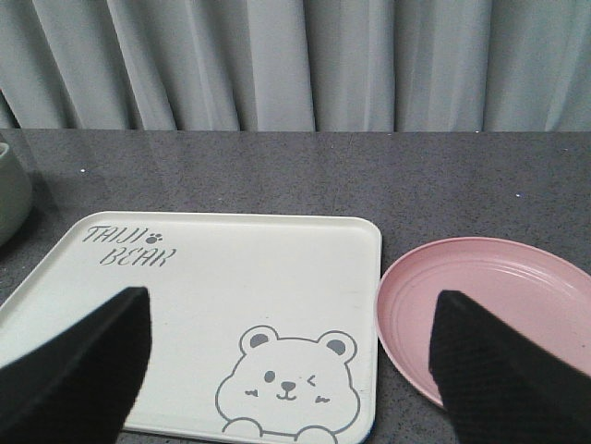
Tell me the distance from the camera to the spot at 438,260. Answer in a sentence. That's 17.9 inches.
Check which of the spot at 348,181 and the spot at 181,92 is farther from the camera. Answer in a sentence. The spot at 181,92 is further away.
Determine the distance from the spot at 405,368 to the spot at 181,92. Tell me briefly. 24.1 inches
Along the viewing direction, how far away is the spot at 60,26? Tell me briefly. Maybe 29.2 inches.
